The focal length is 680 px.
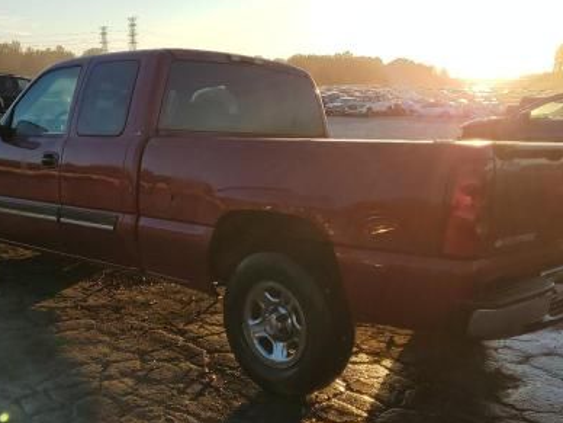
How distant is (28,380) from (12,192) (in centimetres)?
199

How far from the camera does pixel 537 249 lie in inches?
131

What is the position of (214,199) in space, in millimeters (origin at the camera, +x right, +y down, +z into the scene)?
(-371, -64, 3743)

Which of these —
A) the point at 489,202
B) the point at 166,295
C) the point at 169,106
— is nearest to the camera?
the point at 489,202

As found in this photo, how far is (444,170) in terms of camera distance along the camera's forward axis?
2.94 metres

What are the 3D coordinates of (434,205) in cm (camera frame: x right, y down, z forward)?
(65, -2, 296)

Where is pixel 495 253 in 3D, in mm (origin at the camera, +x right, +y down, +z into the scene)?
(934, 185, 3058)

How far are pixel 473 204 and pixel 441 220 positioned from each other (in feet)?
0.48

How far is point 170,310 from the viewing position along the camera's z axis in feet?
16.6

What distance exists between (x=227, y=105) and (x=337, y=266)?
1646 mm

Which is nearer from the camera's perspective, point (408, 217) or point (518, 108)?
point (408, 217)

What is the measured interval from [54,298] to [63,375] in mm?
1548

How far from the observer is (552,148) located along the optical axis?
10.9ft

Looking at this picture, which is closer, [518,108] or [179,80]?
[179,80]

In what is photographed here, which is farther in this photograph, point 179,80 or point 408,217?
point 179,80

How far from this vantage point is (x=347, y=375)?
4003 mm

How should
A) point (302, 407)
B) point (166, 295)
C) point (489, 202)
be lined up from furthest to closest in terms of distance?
point (166, 295) → point (302, 407) → point (489, 202)

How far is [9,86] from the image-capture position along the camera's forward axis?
88.5 ft

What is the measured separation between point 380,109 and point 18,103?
4495 centimetres

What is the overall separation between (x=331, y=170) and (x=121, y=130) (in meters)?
1.69

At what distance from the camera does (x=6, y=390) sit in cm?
356

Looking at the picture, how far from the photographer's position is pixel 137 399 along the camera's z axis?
139 inches

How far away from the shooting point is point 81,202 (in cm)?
457
